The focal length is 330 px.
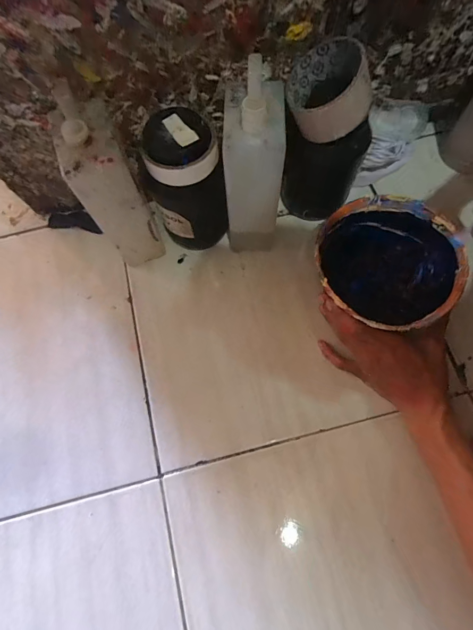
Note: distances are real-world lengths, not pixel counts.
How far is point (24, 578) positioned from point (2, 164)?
1.631 feet

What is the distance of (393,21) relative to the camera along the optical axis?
38.1 cm

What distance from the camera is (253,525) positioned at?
385 mm

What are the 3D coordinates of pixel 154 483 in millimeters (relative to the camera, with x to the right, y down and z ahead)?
(-100, 205, 402)

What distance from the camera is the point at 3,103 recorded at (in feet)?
1.136

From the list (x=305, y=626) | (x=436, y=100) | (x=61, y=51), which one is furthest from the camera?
(x=436, y=100)

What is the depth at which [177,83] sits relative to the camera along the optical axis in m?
0.358

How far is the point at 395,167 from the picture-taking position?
1.639 ft

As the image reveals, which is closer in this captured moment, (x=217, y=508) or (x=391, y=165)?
(x=217, y=508)

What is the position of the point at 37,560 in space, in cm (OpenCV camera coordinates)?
(-23.0, 28.4, 38.3)

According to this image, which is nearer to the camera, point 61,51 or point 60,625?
point 61,51

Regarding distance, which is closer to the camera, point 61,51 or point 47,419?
point 61,51

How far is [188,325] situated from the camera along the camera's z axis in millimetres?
458

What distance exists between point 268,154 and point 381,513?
415mm

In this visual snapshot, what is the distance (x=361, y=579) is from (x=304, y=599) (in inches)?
2.61

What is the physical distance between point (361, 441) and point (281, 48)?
17.86 inches

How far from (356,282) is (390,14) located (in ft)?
0.990

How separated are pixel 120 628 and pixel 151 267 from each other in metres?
0.431

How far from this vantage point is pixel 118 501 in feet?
1.305

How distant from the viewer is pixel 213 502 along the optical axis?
1.294 feet

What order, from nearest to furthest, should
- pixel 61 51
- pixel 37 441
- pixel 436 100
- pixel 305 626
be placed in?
pixel 61 51 → pixel 305 626 → pixel 37 441 → pixel 436 100

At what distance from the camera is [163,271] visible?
491mm

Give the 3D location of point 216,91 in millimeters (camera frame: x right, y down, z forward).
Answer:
(-23, -254, 376)
